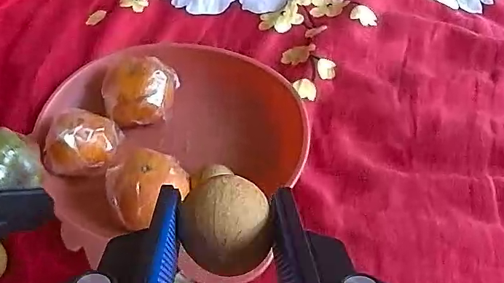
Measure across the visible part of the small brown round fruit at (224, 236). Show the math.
Actual size ≈ 2.6 cm
Edge pixels: (222, 175), (226, 276)
Size in the image = √((226 - 222)² + (276 - 175)²) = 101 px
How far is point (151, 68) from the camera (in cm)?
25.5
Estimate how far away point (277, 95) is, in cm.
24.5
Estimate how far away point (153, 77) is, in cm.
25.2
